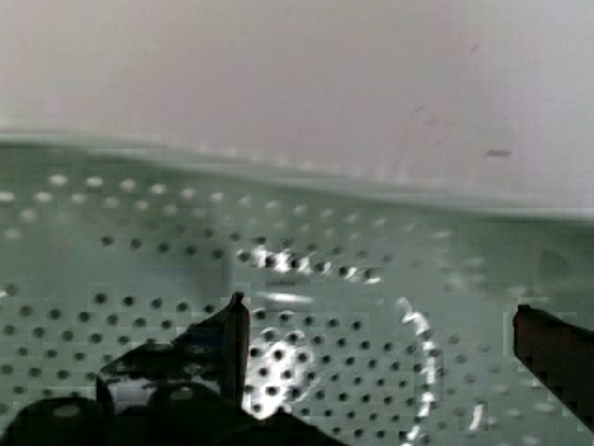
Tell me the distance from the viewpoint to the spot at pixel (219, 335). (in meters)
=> Roughly 0.132 meters from the viewpoint.
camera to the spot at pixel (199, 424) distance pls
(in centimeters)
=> It's 9.2 centimeters away.
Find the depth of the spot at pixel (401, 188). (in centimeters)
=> It's roughly 20.5 centimeters from the lens.
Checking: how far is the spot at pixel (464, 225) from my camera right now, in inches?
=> It's 8.2 inches away.
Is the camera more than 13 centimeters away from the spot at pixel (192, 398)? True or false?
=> false
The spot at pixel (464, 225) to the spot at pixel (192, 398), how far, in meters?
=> It's about 0.138 meters.
